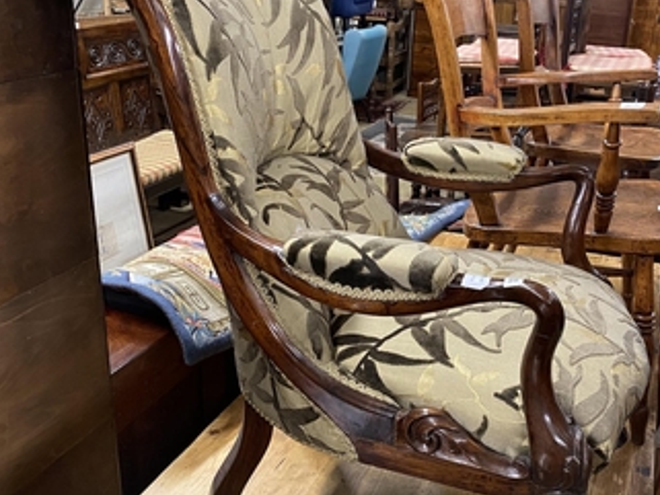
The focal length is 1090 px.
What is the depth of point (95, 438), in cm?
167.0
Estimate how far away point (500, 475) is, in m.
1.477
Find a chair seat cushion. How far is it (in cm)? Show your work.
Location: (494, 352)
Edge pixels: (334, 344), (646, 364)
Size in the image = √((646 - 334)² + (364 - 344)²) = 313 px
True size ≈ 44.1 cm
Depth = focal length × true size / size in the image = 1090 × 44.1 / 313 = 153.6 cm
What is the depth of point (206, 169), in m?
1.518
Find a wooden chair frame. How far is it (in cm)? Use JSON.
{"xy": [332, 393], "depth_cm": 154.1}
